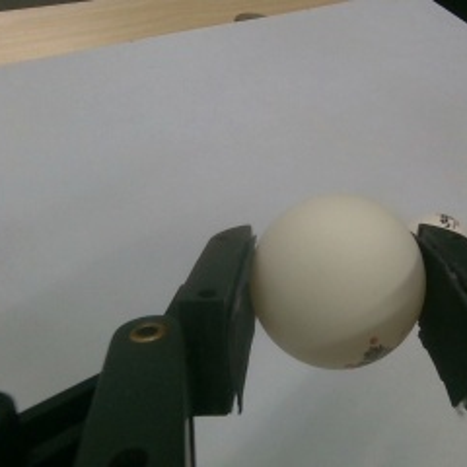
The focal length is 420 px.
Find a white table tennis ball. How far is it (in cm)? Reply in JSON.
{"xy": [337, 273], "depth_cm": 6.8}
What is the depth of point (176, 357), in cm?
6.2
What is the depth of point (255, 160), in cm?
28.1
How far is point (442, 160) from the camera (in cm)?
33.3
